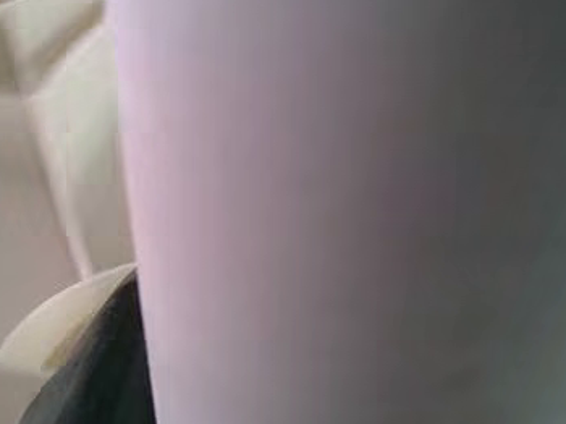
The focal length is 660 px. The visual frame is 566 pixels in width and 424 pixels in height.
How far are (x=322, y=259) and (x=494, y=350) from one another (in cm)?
1.6

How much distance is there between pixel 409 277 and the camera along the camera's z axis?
1.97 inches

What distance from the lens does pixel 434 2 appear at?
40 mm

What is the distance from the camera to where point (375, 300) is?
51 mm

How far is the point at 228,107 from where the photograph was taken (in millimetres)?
47

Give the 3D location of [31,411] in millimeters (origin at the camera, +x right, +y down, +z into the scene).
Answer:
(-25, 20, 65)

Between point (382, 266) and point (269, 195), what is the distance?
1.0 cm

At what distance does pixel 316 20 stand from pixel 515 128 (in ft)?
0.049

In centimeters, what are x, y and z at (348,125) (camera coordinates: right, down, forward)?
(0.4, -0.6, 4.5)

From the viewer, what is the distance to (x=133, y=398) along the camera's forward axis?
0.061 meters

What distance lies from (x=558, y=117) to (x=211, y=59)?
24mm

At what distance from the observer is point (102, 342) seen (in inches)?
2.61

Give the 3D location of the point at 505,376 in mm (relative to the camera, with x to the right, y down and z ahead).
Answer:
(18, 14, 54)

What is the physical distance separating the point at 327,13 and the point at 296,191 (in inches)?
0.51

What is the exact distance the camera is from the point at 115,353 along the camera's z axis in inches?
2.55

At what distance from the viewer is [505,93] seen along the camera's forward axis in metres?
0.042

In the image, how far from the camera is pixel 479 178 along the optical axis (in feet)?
0.149
